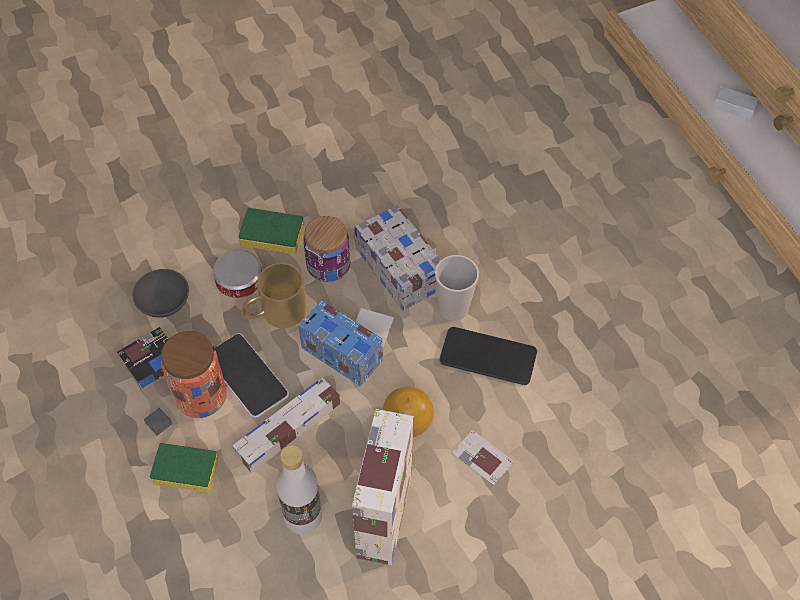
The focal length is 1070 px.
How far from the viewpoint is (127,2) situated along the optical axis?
229.8 centimetres

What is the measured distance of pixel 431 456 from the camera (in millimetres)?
1742

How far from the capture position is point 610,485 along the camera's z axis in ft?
5.63

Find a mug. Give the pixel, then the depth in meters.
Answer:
(279, 288), 1.896 meters

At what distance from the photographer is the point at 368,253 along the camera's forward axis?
74.99 inches

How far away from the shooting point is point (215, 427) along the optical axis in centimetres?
176.7

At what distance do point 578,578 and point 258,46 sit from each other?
1.26 metres

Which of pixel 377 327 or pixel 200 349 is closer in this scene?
pixel 200 349

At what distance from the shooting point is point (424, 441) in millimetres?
1756

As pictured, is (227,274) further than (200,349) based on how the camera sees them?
Yes

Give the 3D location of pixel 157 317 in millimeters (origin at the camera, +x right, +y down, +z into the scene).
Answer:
(-419, 30, 1856)

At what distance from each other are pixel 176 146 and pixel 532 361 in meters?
0.81

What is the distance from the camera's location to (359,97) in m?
2.16

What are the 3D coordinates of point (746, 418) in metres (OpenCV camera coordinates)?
(0.575, 0.196, 1.782)

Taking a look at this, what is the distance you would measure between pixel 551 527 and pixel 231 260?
71.9 centimetres

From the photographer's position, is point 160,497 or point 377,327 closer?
point 160,497

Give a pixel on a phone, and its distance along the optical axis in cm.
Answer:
(249, 376), 180.9 cm

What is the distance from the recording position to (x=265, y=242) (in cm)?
193.5

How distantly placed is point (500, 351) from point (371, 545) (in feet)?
1.41
